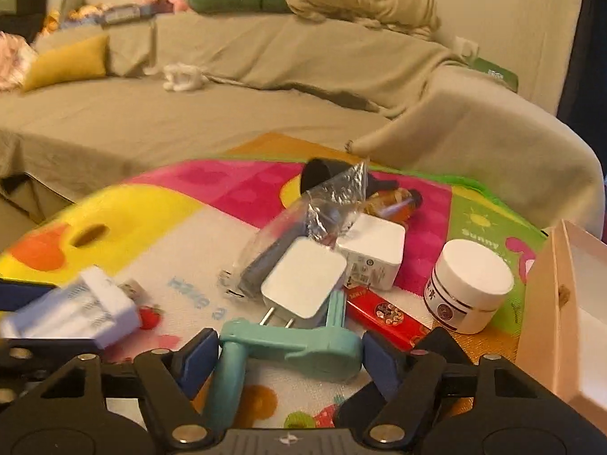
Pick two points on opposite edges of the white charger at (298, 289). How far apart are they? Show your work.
True size ≈ 4.7 cm
Edge pixels: (281, 317), (326, 247)
Size in the image = √((326 - 281)² + (317 - 247)²) = 83 px
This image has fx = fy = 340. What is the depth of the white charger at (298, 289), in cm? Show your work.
Depth = focal length × true size / size in the image = 340 × 4.7 / 83 = 19.3 cm
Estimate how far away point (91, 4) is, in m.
1.161
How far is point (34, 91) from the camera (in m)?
0.967
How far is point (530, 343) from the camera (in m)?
0.158
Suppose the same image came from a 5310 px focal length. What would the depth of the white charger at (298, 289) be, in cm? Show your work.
Depth = focal length × true size / size in the image = 5310 × 4.7 / 83 = 300.7 cm
